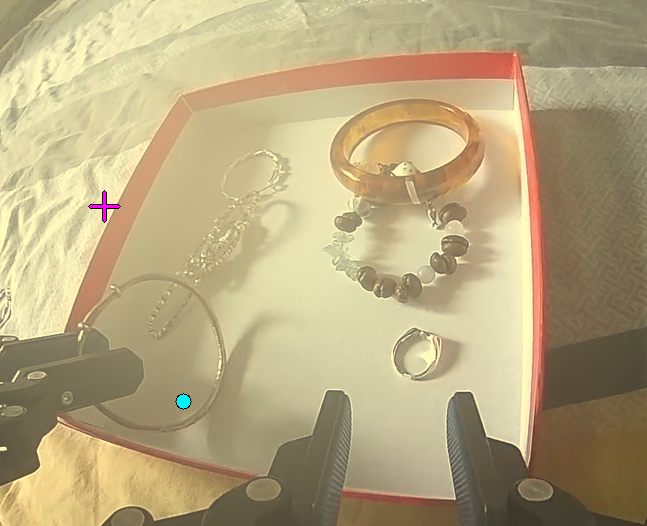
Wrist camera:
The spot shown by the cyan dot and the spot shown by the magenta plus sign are 7.1 in apart.
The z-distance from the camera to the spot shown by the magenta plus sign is 11.9 in.
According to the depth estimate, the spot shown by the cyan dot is 7.6 in from the camera.
